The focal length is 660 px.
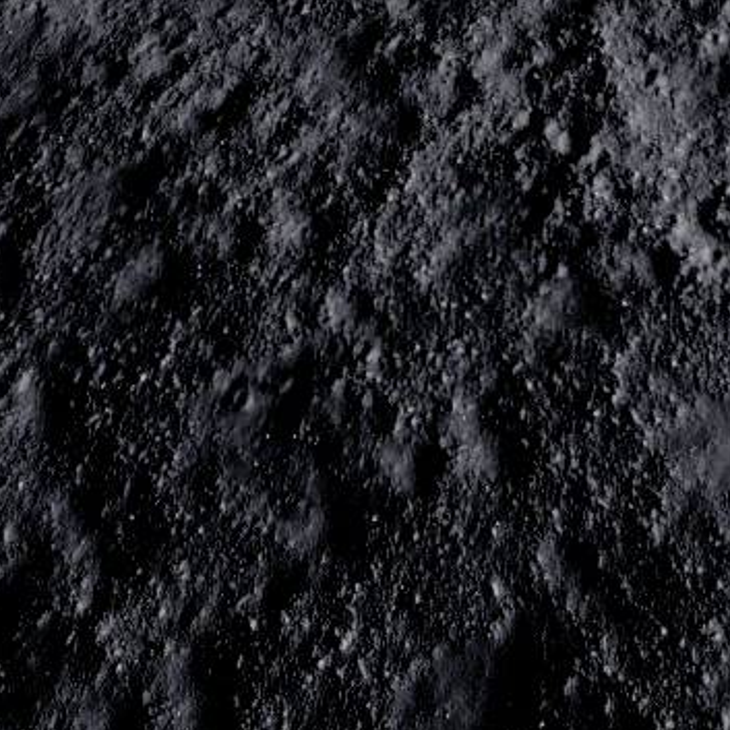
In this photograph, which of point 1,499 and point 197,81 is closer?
point 1,499

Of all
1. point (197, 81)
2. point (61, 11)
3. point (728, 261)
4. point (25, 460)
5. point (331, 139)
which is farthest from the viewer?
point (61, 11)

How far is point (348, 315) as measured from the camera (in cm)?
899

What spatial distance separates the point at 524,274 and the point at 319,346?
2923mm

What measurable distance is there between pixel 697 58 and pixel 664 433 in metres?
6.23

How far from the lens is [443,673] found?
764 cm

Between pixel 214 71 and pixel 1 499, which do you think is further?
pixel 214 71

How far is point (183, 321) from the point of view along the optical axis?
9321mm

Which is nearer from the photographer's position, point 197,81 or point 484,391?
point 484,391

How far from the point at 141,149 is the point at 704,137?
28.4 feet

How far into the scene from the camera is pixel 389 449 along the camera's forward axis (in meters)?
8.40

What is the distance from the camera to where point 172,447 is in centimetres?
885

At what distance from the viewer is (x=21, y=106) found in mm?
10759

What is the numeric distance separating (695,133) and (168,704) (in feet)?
32.8

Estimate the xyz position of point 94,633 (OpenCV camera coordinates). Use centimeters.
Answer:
(-299, 289, 838)

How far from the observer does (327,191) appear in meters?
9.60

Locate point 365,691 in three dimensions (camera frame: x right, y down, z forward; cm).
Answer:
(5, 333, 774)

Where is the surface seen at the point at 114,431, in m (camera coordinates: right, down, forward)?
(-3.15, 0.74, 9.04)

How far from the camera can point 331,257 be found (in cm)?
929

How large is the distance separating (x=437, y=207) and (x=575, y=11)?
4.60 metres

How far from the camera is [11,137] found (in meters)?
10.6

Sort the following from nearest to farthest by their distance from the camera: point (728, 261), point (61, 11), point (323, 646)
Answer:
1. point (323, 646)
2. point (728, 261)
3. point (61, 11)

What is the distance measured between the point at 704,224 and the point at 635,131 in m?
1.80
